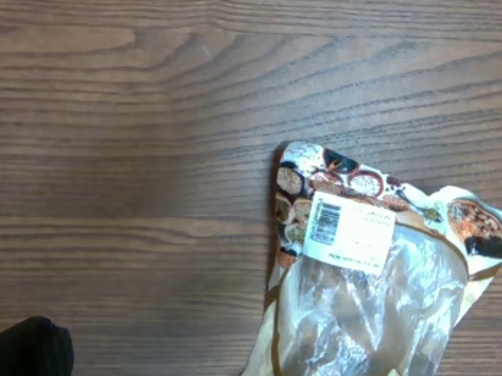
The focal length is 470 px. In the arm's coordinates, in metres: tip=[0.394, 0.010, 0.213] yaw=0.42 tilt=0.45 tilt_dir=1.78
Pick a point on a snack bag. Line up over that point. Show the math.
Snack bag: pixel (393, 252)
Where the gripper would land: (253, 227)
Gap right in the image ~ 0.079 m
Gap up in the image ~ -0.009 m
Image right, in the arm's axes = (cos(yaw), sin(yaw)) = (cos(0.42), sin(0.42)) = (0.913, 0.408)
Image up, in the arm's axes = (-sin(yaw), cos(yaw)) = (-0.408, 0.913)
Move = gap right * image right + gap up * image up = 0.079 * (0.913, 0.408) + (-0.009) * (-0.408, 0.913) = (0.076, 0.024) m
Goal = tip + move = (0.394, 0.010) + (0.076, 0.024) = (0.470, 0.034) m
Distance to move = sqrt(0.076**2 + 0.024**2) = 0.080 m
Lined up before the move (within 0.02 m)? 0.080 >= 0.02, so no
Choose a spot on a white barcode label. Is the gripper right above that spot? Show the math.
White barcode label: pixel (351, 225)
Where the gripper would land: (253, 227)
Gap right in the image ~ 0.055 m
Gap up in the image ~ 0.006 m
Image right, in the arm's axes = (cos(yaw), sin(yaw)) = (cos(0.42), sin(0.42)) = (0.913, 0.408)
Image up, in the arm's axes = (-sin(yaw), cos(yaw)) = (-0.408, 0.913)
Move = gap right * image right + gap up * image up = 0.055 * (0.913, 0.408) + 0.006 * (-0.408, 0.913) = (0.048, 0.028) m
Goal = tip + move = (0.394, 0.010) + (0.048, 0.028) = (0.442, 0.038) m
Distance to move = sqrt(0.048**2 + 0.028**2) = 0.056 m
Lined up (within 0.02 m)? 0.056 >= 0.02, so no
